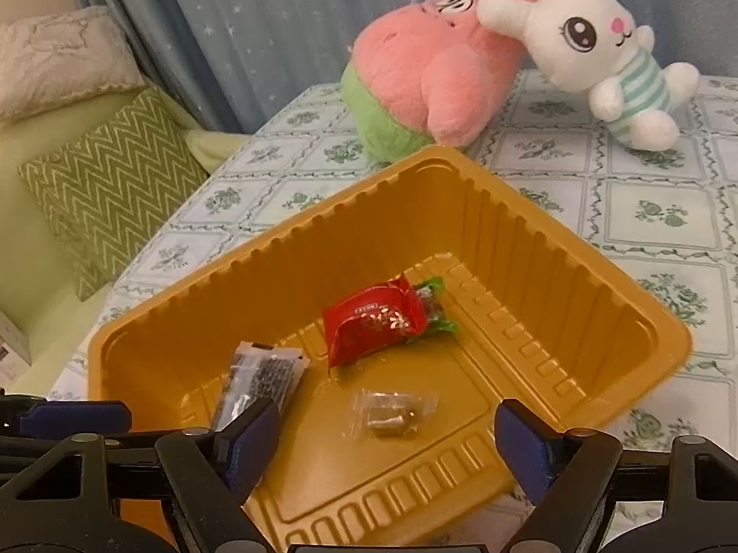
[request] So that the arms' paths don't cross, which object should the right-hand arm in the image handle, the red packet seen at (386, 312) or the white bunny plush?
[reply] the white bunny plush
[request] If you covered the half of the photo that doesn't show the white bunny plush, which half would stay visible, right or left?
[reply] right
